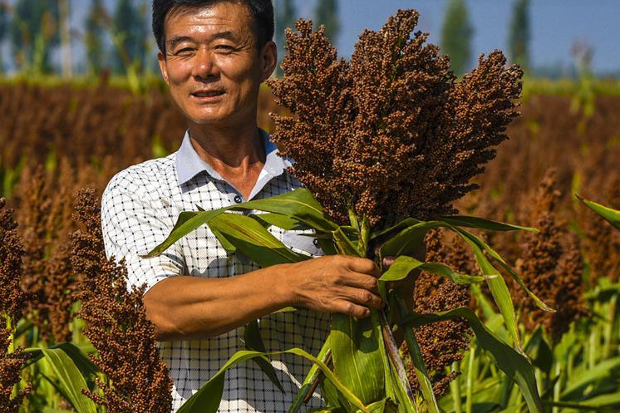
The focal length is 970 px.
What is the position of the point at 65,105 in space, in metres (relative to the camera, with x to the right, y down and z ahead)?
(-3.16, -1.30, 12.46)

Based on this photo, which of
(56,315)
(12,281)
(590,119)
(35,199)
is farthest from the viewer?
(590,119)

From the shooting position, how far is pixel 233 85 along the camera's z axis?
2634 millimetres

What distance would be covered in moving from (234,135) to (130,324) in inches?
37.8

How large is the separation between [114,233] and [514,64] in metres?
1.14

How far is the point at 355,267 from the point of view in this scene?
2.00m

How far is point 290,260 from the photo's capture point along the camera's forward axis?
225 cm

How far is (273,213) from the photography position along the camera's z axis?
2.26 m

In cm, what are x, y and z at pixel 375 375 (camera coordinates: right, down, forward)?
(14, 37, 213)

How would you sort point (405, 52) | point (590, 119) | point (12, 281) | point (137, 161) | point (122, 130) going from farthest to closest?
point (590, 119) → point (122, 130) → point (137, 161) → point (12, 281) → point (405, 52)

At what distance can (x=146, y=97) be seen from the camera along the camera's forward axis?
50.6 ft

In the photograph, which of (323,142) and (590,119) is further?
(590,119)

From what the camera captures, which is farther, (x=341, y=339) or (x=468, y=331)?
(x=468, y=331)

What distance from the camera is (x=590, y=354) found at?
5073 mm

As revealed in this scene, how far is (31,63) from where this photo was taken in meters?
24.8

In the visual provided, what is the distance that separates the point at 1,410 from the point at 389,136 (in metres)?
1.14

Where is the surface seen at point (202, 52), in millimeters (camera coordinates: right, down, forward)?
(-289, -412, 2588)

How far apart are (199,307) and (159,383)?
11.6 inches

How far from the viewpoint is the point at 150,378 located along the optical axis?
198 cm

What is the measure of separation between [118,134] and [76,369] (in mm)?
9452

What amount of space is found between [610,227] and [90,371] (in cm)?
381

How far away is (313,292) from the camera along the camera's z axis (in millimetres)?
2036

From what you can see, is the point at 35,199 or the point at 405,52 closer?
the point at 405,52
